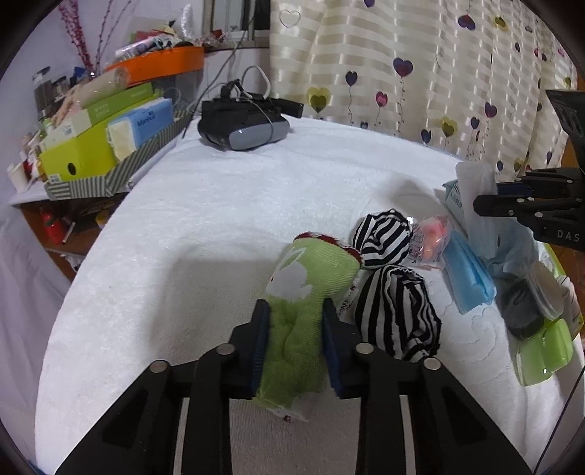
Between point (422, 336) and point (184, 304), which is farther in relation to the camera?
point (184, 304)

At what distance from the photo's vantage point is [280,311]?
120 millimetres

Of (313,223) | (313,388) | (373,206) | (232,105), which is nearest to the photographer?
(313,388)

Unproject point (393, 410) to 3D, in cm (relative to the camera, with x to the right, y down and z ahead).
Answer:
(2.8, 4.6, 4.6)

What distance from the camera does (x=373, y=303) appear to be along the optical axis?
0.456ft

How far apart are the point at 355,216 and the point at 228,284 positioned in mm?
143

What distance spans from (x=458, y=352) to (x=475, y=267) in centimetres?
7.6

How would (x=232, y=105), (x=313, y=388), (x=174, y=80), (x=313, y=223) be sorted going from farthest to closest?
(x=174, y=80), (x=232, y=105), (x=313, y=223), (x=313, y=388)

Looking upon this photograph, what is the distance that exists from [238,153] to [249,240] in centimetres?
17.5

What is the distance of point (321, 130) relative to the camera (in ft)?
1.31

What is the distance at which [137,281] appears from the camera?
150 millimetres

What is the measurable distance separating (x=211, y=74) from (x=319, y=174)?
579mm

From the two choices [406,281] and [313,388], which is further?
[406,281]

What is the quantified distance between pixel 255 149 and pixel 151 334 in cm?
28.3

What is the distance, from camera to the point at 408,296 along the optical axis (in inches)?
5.20

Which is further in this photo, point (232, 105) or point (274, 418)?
point (232, 105)

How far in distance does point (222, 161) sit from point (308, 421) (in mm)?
305

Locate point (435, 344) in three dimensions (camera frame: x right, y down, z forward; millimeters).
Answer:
(98, 66, 121)

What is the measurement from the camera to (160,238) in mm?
183

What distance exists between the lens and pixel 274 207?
224 mm

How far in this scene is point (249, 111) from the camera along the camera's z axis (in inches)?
11.44

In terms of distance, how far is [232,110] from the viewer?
0.898 ft

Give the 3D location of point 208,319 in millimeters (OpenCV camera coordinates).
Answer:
(-57, 49, 140)
